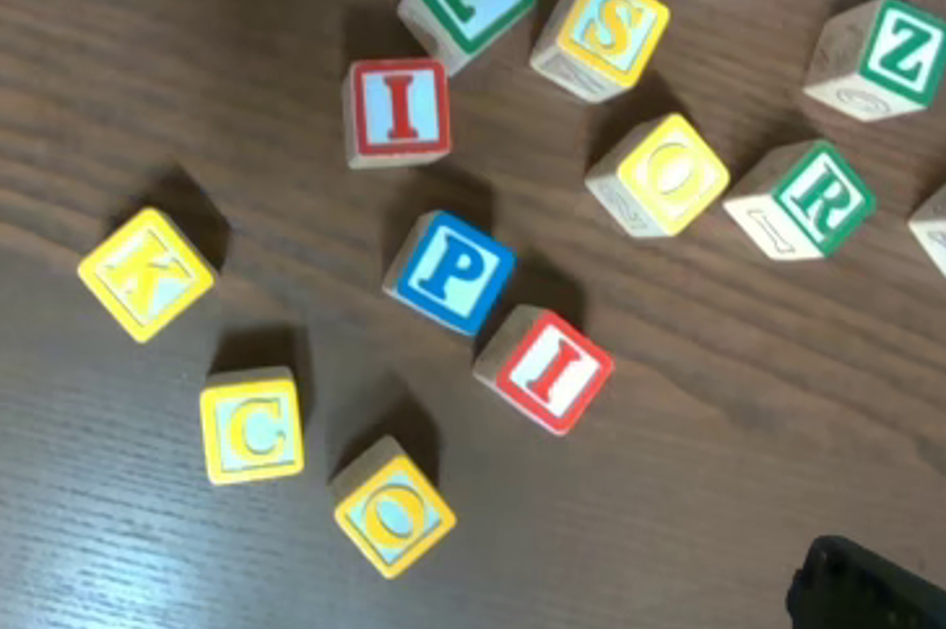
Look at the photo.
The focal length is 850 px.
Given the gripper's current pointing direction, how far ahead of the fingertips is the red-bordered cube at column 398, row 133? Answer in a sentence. Moving straight along its axis, the tool tip reaches the level of the red-bordered cube at column 398, row 133 after 0.186 metres.
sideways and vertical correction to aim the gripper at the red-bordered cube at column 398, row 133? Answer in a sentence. Lining the jaws up with the red-bordered cube at column 398, row 133 requires a translation of 0.008 metres to the right and 0.000 metres up.
